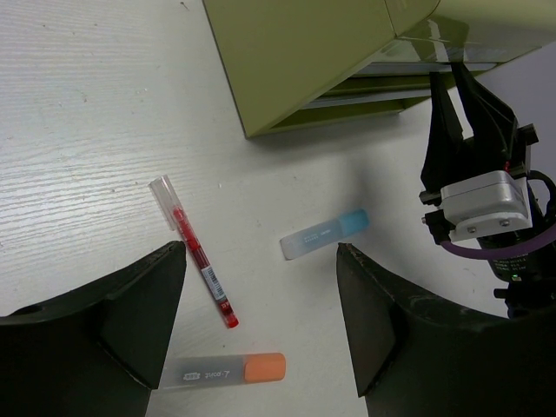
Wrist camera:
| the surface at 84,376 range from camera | 71 mm |
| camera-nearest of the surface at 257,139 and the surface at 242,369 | the surface at 242,369 |
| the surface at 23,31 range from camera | 245 mm |
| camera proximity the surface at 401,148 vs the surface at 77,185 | the surface at 77,185 |
